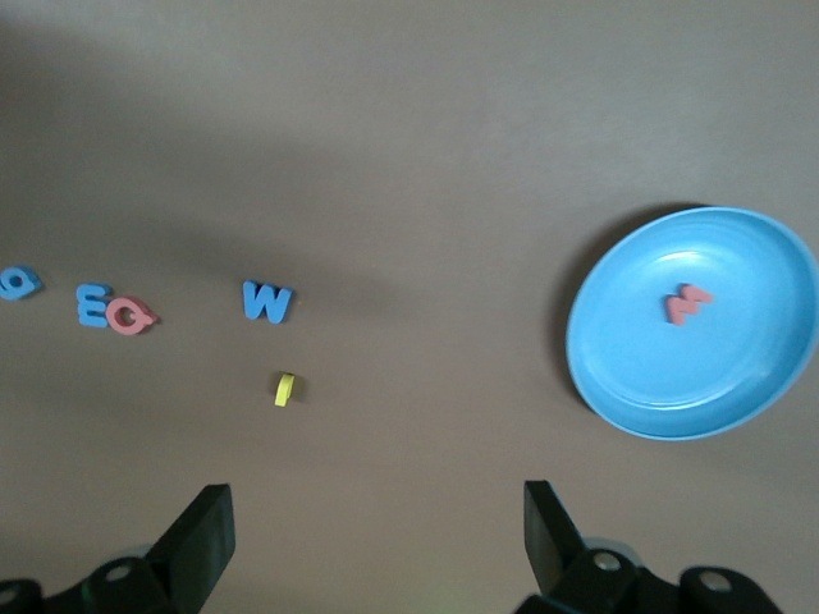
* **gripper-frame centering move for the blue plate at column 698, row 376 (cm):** 25.7 to the right, then 2.8 down
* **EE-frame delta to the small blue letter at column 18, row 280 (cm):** 31.6 to the left, then 5.4 up, then 25.7 forward
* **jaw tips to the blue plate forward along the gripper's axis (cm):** 25.2
